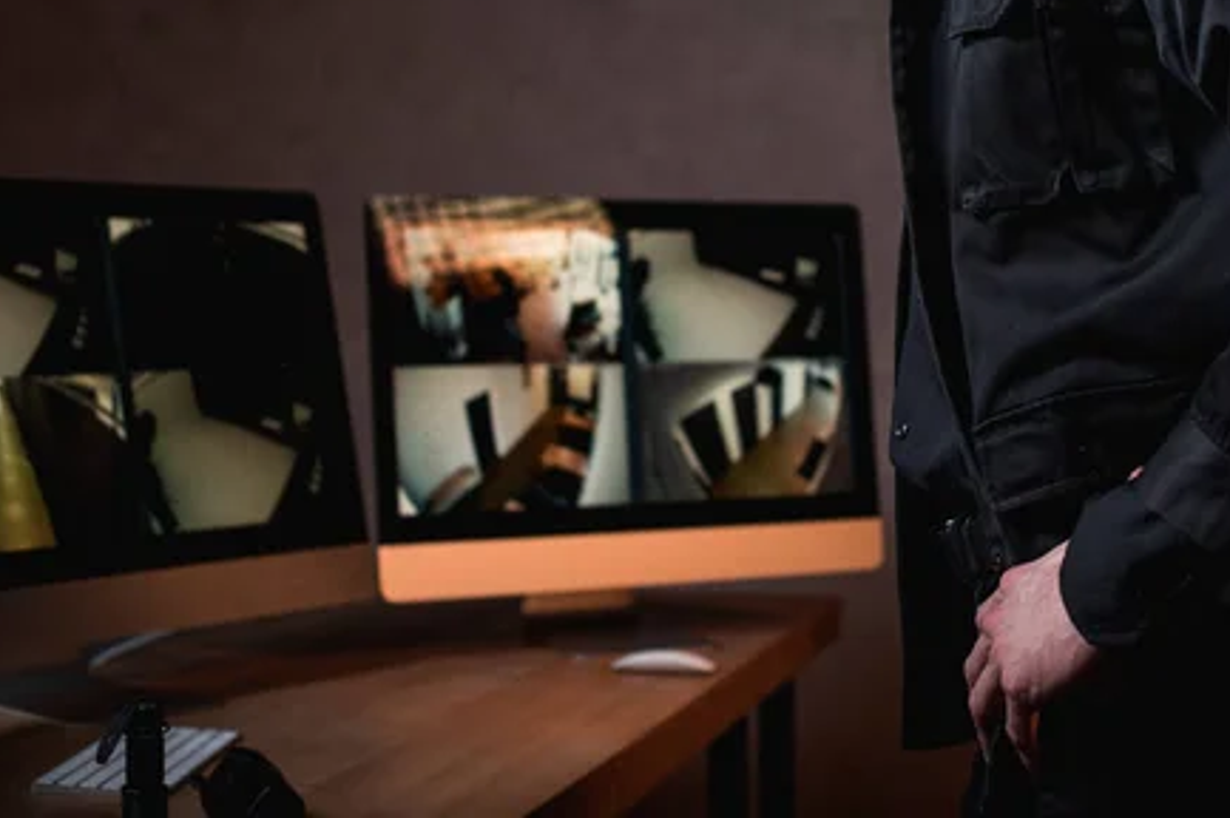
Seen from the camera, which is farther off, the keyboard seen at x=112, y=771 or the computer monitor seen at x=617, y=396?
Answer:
computer monitor
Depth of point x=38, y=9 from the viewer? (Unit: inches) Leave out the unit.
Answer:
135.6
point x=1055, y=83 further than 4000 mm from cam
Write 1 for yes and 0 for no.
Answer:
0
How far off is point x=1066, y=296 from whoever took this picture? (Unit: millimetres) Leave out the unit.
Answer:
1894
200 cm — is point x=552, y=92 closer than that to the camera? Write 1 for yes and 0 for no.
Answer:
0
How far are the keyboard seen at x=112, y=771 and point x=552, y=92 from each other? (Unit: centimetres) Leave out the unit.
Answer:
150.6
